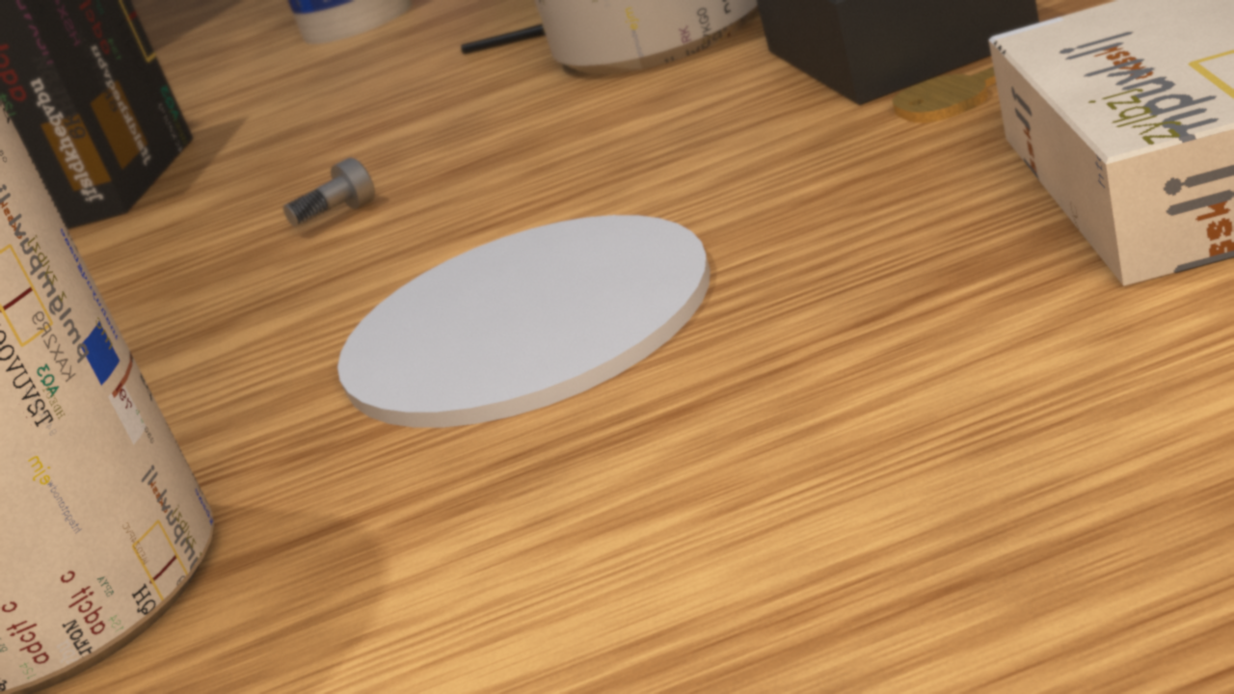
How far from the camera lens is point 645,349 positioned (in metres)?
0.31

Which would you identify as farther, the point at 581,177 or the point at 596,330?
the point at 581,177

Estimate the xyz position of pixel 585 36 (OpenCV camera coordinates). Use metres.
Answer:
(-0.011, -0.106, 0.485)

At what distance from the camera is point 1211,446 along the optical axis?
225 millimetres

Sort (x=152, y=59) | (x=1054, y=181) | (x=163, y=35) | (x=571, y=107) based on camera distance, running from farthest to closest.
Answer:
(x=163, y=35)
(x=152, y=59)
(x=571, y=107)
(x=1054, y=181)

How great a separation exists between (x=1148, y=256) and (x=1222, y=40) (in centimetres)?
5.7

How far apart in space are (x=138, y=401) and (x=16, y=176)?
47mm

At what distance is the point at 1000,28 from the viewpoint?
400 millimetres

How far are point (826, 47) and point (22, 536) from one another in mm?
256

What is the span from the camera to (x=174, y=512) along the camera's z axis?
27.2 centimetres

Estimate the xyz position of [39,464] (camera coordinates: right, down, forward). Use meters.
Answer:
(-0.100, 0.020, 0.246)

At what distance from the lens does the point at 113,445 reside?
25.8cm

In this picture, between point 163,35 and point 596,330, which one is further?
point 163,35

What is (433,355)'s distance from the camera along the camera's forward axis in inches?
12.95

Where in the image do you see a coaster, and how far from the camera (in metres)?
(524,321), 0.330 metres

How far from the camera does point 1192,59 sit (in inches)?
11.43

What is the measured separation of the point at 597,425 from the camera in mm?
287

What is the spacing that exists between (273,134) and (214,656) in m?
0.34

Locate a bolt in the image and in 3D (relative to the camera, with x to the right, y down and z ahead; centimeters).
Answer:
(334, 193), at (-8.7, -4.7, 44.0)
